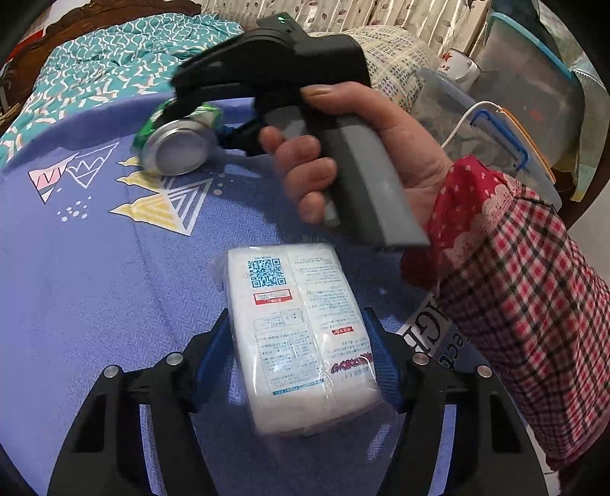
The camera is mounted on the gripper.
Q: Find out if the point at (306,302) is farther than 20cm from the camera
Yes or no?
A: No.
Q: What's the depth of the can at (177,147) in this frame (centimetres)? Digits only.
A: 15.1
Q: Need the closer of the white tissue pack at (302,335) and the point at (137,165) to the camera.
A: white tissue pack at (302,335)
Q: From the white tissue pack at (302,335), how far is the can at (177,147) (centimetres)? Digits only.
A: 16.4
Q: I'd like to know which is nearer the camera: the point at (118,168) or the point at (259,356).
A: point at (259,356)
